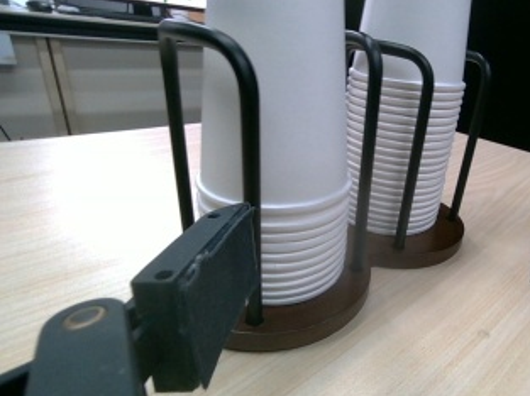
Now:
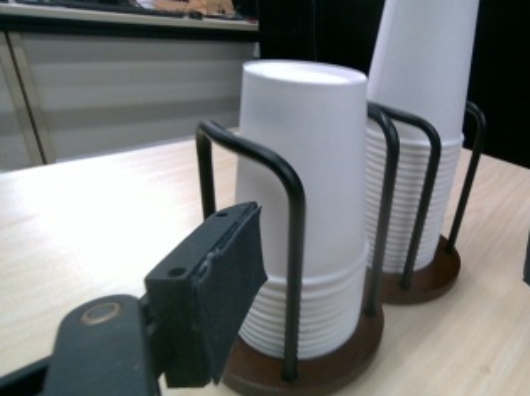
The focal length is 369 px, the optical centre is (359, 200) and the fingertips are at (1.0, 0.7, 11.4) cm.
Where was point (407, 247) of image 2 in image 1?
[399, 205]
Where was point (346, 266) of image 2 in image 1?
[321, 196]
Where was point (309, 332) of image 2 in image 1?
[274, 272]
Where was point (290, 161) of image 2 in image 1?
[248, 53]
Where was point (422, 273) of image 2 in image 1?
[419, 237]
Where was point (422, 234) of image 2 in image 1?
[415, 190]
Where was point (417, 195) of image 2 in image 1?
[411, 143]
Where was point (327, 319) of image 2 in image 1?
[297, 258]
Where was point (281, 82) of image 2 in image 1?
out of view
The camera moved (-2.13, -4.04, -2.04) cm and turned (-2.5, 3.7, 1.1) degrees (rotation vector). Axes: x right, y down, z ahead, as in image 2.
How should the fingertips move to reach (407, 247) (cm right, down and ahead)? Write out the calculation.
Same point in image 1: (399, 205)
Lens distortion: small
With the camera's turn undone = (399, 205) rotated by (2.5, -3.7, -1.1) degrees = (375, 188)
Shift in y = 188 - 247 = -59 px
Pixels from centre = 188 - 200 = -12 px
Depth = (focal length * move down - pixels from centre * move ahead) / shift = (369 * (-4.04) - (-12) * (-2.04)) / (-59) = (-1490.76 - 24.48) / (-59) = -1515.24 / (-59) = 25.7 cm
Right of the camera = (x - centre x) * depth / focal length = (407 - 359) * 25.7 / 369 = 3.3 cm
Down from the camera = (y - centre y) * depth / focal length = (247 - 200) * 25.7 / 369 = 3.3 cm
Offset = (right, down, depth) - fingertips = (3.3, 3.3, 25.7) - (1.0, 0.7, 11.4) = (2.3, 2.6, 14.3) cm
Between the fingers? no
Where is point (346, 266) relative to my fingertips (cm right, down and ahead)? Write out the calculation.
Same point in image 1: (321, 196)
Lens distortion: small
With the camera's turn undone = (321, 196) rotated by (2.5, -3.7, -1.1) degrees = (296, 181)
Shift in y = 181 - 266 = -85 px
Pixels from centre = 181 - 200 = -19 px
Depth = (focal length * move down - pixels from centre * move ahead) / shift = (369 * (-4.04) - (-19) * (-2.04)) / (-85) = (-1490.76 - 38.76) / (-85) = -1529.52 / (-85) = 18.0 cm
Right of the camera = (x - centre x) * depth / focal length = (346 - 359) * 18.0 / 369 = -0.6 cm
Down from the camera = (y - centre y) * depth / focal length = (266 - 200) * 18.0 / 369 = 3.2 cm
Offset = (right, down, depth) - fingertips = (-0.6, 3.2, 18.0) - (1.0, 0.7, 11.4) = (-1.6, 2.5, 6.6) cm
Between the fingers? no
